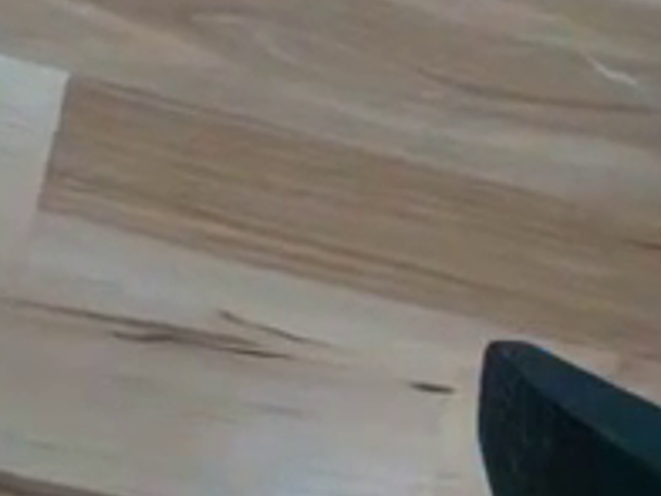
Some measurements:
Camera-to-spot at [5, 258] range?
a. 0.146 m
b. 0.232 m

b

Of the spot at [48, 221] and the spot at [588, 210], is the latter farther from the camera?
a. No
b. Yes

b

Can you tell how far the spot at [190, 180] is from the camera?
a. 1.184 m
b. 0.541 m
c. 0.247 m
d. 0.113 m

c

how far away is the spot at [48, 453] from the camera in this shot
a. 0.108 m
b. 0.231 m

b

camera to the spot at [291, 312] distance pls
a. 0.121 m
b. 0.028 m
c. 0.252 m
d. 0.058 m

c

please estimate depth for the spot at [301, 268]
a. 2.683 m
b. 0.254 m
c. 1.222 m
d. 0.557 m

b

The spot at [5, 258] to the spot at [301, 268], how far?
a. 0.032 m
b. 0.067 m
c. 0.140 m

b

